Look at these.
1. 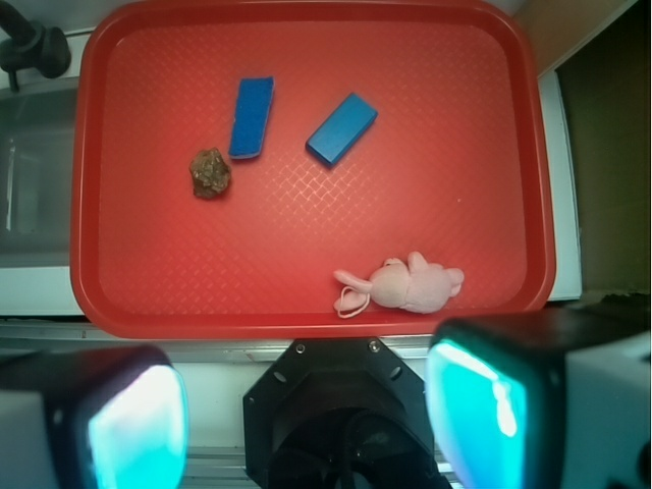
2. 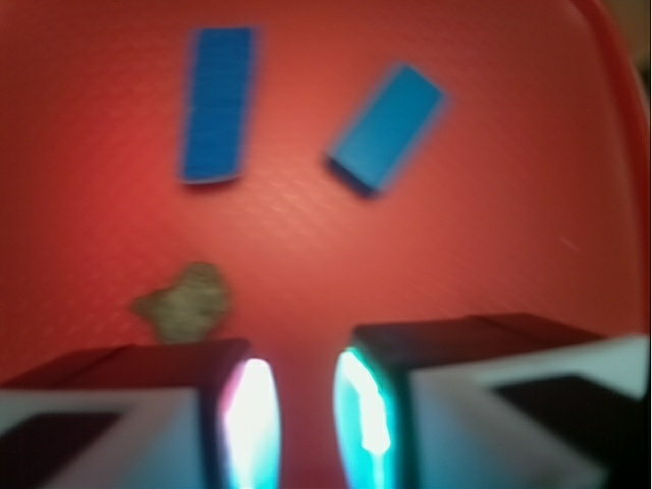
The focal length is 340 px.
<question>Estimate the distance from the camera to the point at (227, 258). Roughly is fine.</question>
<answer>From the viewpoint of this photo, the point at (227, 258) is 15 cm away.</answer>
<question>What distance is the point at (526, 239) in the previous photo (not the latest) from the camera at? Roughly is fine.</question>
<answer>From the lens, the point at (526, 239) in the previous photo (not the latest) is about 29 cm away.</answer>
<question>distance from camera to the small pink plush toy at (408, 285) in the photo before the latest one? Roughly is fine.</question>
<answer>The scene depth at the small pink plush toy at (408, 285) in the photo before the latest one is 27 cm.</answer>
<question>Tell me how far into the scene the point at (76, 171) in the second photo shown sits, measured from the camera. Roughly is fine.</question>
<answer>The range from the camera to the point at (76, 171) in the second photo shown is 14 cm.</answer>
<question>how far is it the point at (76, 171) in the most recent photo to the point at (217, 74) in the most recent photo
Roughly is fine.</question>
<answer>Measured in 3D, the distance from the point at (76, 171) in the most recent photo to the point at (217, 74) in the most recent photo is 8 cm.</answer>
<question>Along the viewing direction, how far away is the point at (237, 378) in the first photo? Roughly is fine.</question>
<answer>From where the picture was taken, the point at (237, 378) in the first photo is about 28 cm away.</answer>
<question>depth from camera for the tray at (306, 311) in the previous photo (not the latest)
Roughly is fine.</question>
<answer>The tray at (306, 311) in the previous photo (not the latest) sits 28 cm from the camera.</answer>
